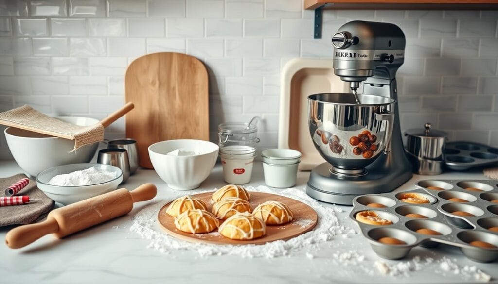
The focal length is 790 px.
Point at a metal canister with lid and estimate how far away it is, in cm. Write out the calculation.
Position in the image: (426, 149)
Endpoints: (423, 125), (431, 175)
Apparent span = √((431 − 423)² + (175 − 125)²) = 51 px
Physical span ≈ 12.3 cm
Distance from the camera = focal length × physical span / apparent span = 790 × 12.3 / 51 = 190.5 cm
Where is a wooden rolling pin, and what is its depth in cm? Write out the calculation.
Position in the image: (81, 215)
Endpoints: (6, 242), (156, 189)
Apparent span = √((156 − 6)² + (242 − 189)²) = 159 px
Physical span ≈ 30.9 cm
Distance from the camera = focal length × physical span / apparent span = 790 × 30.9 / 159 = 153.5 cm
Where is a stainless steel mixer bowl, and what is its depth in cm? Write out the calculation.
Position in the image: (348, 125)
Endpoints: (309, 115), (389, 142)
Apparent span = √((389 − 309)² + (142 − 115)²) = 84 px
Physical span ≈ 18.2 cm
Distance from the camera = focal length × physical span / apparent span = 790 × 18.2 / 84 = 171.2 cm
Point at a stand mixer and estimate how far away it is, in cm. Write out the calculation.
Position in the image: (360, 118)
Endpoints: (348, 204), (372, 22)
Apparent span = √((372 − 348)² + (204 − 22)²) = 184 px
Physical span ≈ 39.6 cm
Distance from the camera = focal length × physical span / apparent span = 790 × 39.6 / 184 = 170.0 cm
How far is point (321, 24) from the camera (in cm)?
197.0
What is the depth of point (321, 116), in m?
1.682
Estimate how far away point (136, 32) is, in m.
1.959
